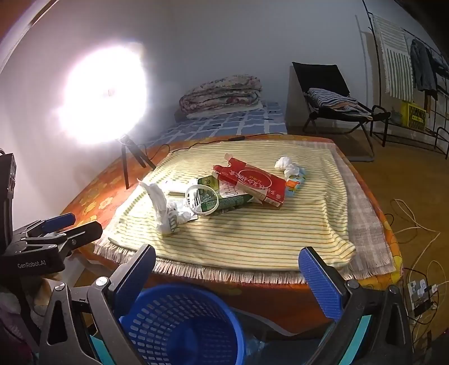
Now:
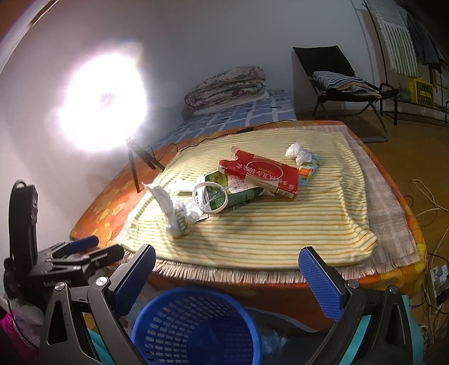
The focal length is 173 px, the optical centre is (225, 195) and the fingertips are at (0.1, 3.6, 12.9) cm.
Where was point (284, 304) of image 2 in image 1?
[265, 306]
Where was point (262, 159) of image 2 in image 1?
[253, 168]
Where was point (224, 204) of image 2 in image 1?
[215, 207]
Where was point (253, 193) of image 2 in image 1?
[243, 199]
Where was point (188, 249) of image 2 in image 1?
[177, 247]
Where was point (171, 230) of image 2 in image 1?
[162, 228]
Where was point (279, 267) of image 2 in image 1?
[264, 269]
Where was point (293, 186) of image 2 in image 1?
[280, 196]
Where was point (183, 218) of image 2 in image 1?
[174, 217]
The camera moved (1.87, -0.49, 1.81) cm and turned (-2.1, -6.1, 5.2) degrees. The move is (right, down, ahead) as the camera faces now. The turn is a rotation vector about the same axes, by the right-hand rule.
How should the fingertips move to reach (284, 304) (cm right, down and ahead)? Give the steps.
In image 1: (265, 306)
Lens distortion: too large to triangulate
Depth ≈ 24.3 cm
Right of the camera ≈ 10.3 cm
Down from the camera ≈ 18.9 cm
From the fingertips = (right, down, depth) - fingertips = (10.3, 18.9, 24.3) - (0.1, 3.6, 12.9) = (10.2, 15.3, 11.4) cm
Between the fingers? no
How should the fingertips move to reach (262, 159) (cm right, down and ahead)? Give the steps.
In image 1: (253, 168)
Lens distortion: small
With the camera's turn undone = (253, 168) rotated by (2.1, 6.1, -5.2) degrees = (270, 157)
Shift in x = 270 - 262 = 8 px, too small to triangulate
Depth ≈ 34.1 cm
Right of the camera ≈ 7.5 cm
Down from the camera ≈ -7.2 cm
From the fingertips = (right, down, depth) - fingertips = (7.5, -7.2, 34.1) - (0.1, 3.6, 12.9) = (7.4, -10.8, 21.2) cm
Between the fingers? no
